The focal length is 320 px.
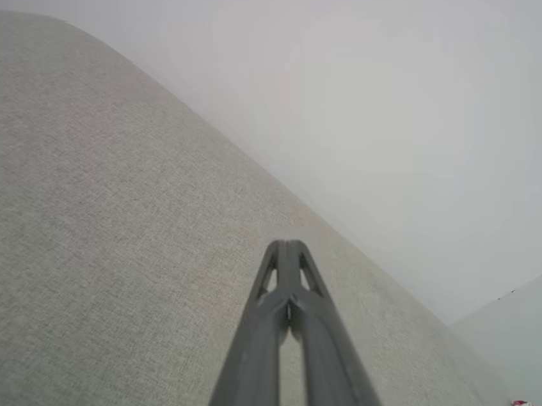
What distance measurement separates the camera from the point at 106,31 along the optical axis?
55.6cm

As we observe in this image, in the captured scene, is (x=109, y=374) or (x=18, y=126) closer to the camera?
(x=109, y=374)

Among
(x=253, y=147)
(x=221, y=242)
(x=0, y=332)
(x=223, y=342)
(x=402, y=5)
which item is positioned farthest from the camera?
(x=253, y=147)

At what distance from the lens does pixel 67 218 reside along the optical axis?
209mm

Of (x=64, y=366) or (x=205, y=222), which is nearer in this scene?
(x=64, y=366)

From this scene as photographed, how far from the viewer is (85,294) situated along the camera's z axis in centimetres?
18.7

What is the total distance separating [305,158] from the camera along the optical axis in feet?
2.11

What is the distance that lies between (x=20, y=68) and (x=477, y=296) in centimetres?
98.1

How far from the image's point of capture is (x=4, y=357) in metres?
0.15

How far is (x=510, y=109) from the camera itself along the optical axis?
0.54 m

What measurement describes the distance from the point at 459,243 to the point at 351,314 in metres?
0.52

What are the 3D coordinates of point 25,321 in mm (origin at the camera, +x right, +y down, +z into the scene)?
(-125, 61, 163)

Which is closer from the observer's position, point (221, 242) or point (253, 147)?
point (221, 242)

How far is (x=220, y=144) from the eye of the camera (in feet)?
1.40

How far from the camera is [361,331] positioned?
32.0 centimetres

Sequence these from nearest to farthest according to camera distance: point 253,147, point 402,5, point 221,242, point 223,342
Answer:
1. point 223,342
2. point 221,242
3. point 402,5
4. point 253,147

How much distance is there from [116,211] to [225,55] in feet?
1.37

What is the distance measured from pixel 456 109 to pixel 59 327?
63.5 centimetres

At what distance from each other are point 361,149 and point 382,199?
0.13 meters

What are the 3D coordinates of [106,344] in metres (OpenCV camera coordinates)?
(-0.091, 0.078, 0.178)

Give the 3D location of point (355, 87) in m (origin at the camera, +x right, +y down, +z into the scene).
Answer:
(0.151, -0.209, 0.556)

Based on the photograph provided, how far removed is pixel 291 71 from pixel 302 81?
26 mm

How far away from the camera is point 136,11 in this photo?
536 millimetres
